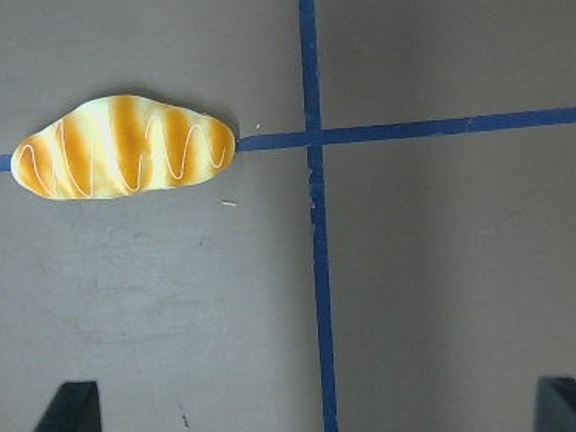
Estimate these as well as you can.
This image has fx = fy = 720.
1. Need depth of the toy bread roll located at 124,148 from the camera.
425 millimeters.
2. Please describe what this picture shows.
The picture shows a toy bread roll with white zigzag icing lying on a grey surface marked with crossing blue lines, with the dark tips of a gripper visible at the lower corners.
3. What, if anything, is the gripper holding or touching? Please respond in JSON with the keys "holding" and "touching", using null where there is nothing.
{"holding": null, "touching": null}
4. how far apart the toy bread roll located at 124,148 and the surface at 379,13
175 millimeters.
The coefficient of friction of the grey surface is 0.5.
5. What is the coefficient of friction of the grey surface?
The coefficient of friction of the grey surface is 0.5.
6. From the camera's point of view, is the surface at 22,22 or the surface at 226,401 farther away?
The surface at 226,401.
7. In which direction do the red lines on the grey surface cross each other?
The lines are blue, not red.
